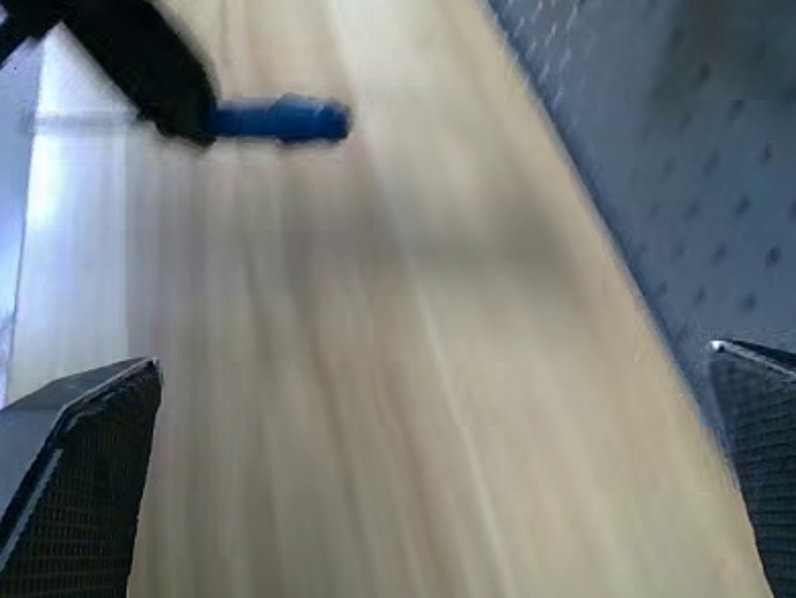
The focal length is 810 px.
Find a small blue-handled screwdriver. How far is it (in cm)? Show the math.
Position in the image: (294, 119)
Endpoints: (211, 120), (350, 120)
Apparent size = 350 - 211 = 139 px
Actual size ≈ 5.9 cm
Distance from the camera = focal length × actual size / apparent size = 810 × 5.9 / 139 = 34.4 cm
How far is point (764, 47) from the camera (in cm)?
26.9
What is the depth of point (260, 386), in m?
0.345
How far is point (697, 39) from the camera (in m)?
0.310
